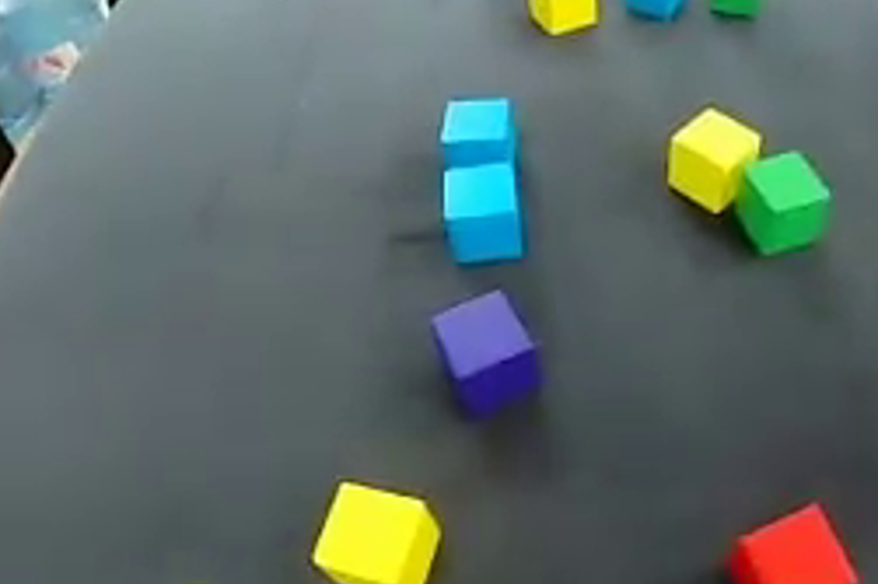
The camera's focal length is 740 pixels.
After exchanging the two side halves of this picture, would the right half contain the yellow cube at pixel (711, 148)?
No.
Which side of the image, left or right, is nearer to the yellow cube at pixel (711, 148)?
Right.
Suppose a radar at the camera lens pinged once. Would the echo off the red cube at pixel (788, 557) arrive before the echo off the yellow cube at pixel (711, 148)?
Yes.
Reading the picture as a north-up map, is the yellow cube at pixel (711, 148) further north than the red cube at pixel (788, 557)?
Yes.
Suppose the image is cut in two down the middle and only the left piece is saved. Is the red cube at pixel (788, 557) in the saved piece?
No.
